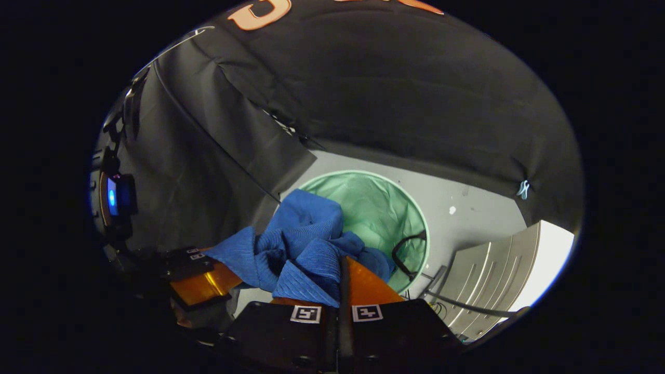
**I'm wondering how far point [303, 81] is from point [408, 141]. (in m) Tell me briefly.**
As the crow flies, point [408, 141] to point [303, 81] is 0.604 metres.

**I'm wondering how far point [351, 139] is from point [346, 162]. (in m) Tell me briefly.**
As the crow flies, point [346, 162] to point [351, 139] is 0.162 metres.

**I'm wondering how far point [416, 271] is from point [261, 102]. (in m) Tell me briefly.**
As the crow flies, point [261, 102] to point [416, 271] is 1.059 metres.

